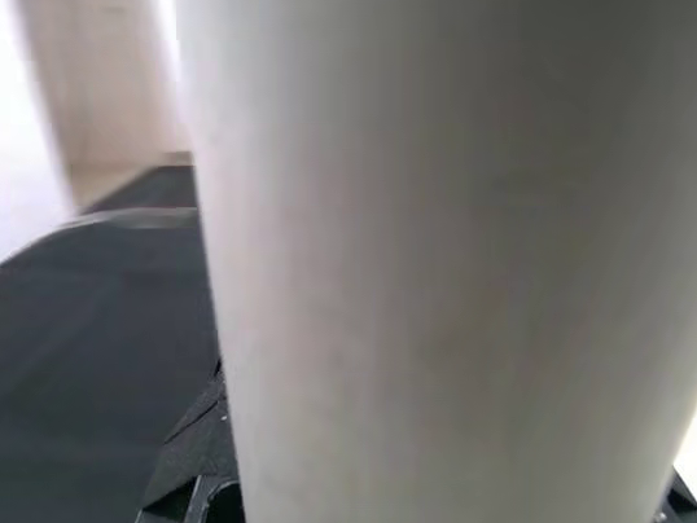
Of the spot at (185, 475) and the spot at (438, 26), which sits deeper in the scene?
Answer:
the spot at (185, 475)
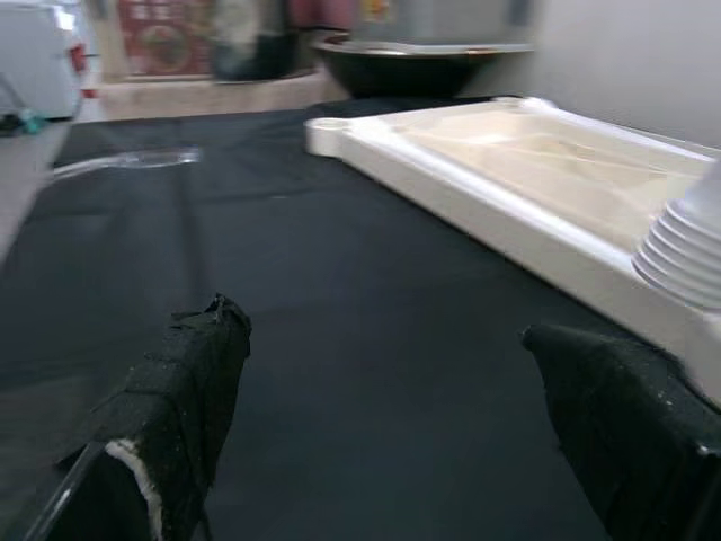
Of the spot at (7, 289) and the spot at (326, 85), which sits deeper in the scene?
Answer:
the spot at (326, 85)
